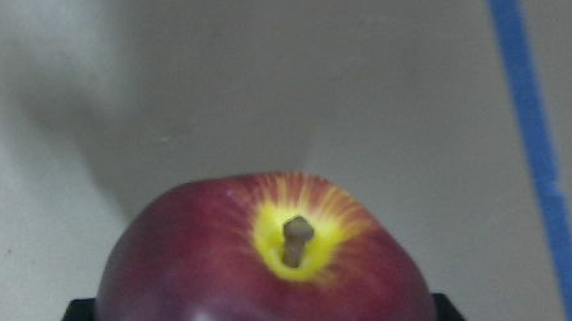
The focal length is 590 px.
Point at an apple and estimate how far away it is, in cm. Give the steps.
Position in the image: (254, 289)
Edges: (99, 289), (428, 289)
Apparent span = 428 − 99 = 329 px
Real span ≈ 7.7 cm
Depth = focal length × real span ÷ apparent span = 590 × 7.7 ÷ 329 = 13.8 cm
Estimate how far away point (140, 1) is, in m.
0.176
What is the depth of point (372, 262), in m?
0.139
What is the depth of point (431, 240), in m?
0.211
